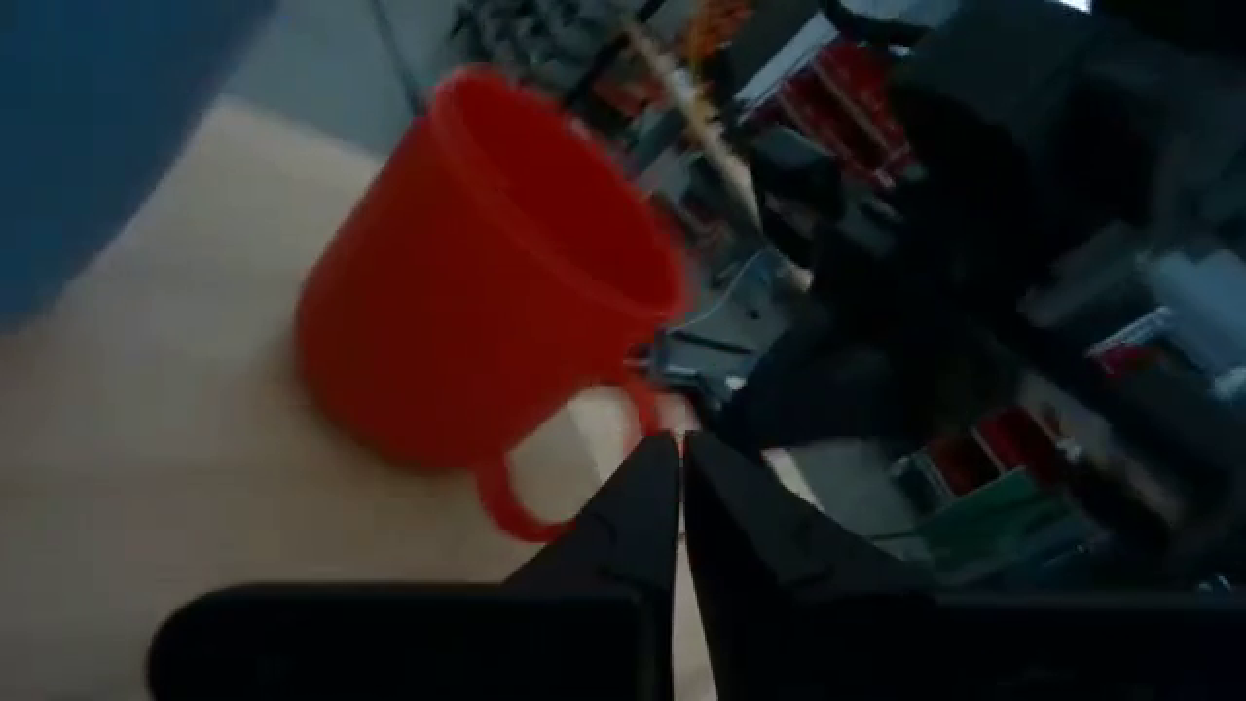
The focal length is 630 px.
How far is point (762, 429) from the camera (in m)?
0.19
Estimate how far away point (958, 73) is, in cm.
14.9
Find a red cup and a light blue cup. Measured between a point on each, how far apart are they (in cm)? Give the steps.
Red cup: pixel (495, 281), depth ≈ 14.0 cm
Light blue cup: pixel (113, 65), depth ≈ 10.2 cm
Offset in the image plane ≈ 6.3 cm
Depth offset = 14.0 - 10.2 = 3.8 cm
Straight-line distance = √(offset in the image plane² + depth offset²) = √(6.3² + 3.8²) = 7.4 cm
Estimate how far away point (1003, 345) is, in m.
0.17
